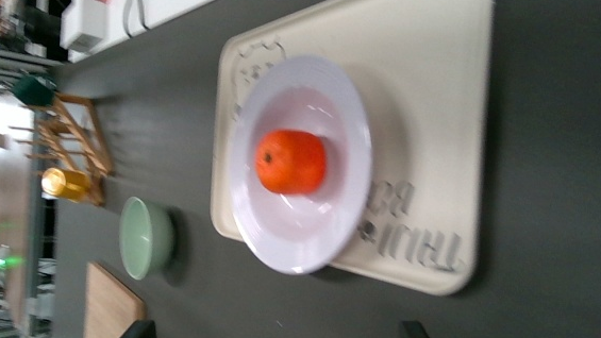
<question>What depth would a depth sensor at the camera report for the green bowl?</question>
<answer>about 28.8 in</answer>
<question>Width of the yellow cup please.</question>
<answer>about 2.6 in</answer>
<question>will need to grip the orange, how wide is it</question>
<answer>about 2.8 in</answer>
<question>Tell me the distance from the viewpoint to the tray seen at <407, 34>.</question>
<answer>about 14.2 in</answer>
